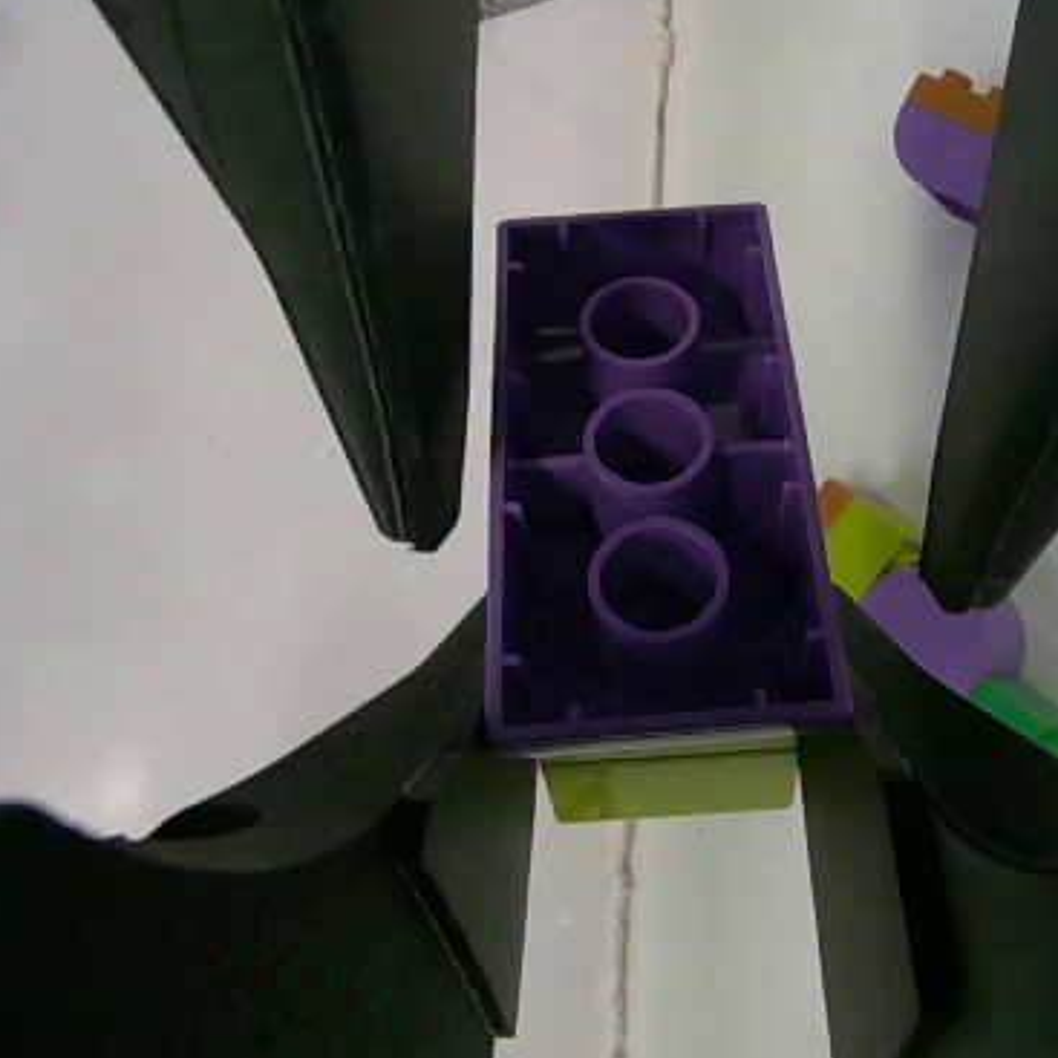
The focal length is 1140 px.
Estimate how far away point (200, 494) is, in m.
0.510
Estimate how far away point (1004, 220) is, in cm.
10.3
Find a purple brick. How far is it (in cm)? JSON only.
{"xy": [664, 508], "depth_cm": 11.4}
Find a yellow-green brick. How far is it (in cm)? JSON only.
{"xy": [664, 785], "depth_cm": 12.1}
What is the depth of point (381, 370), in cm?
9.2
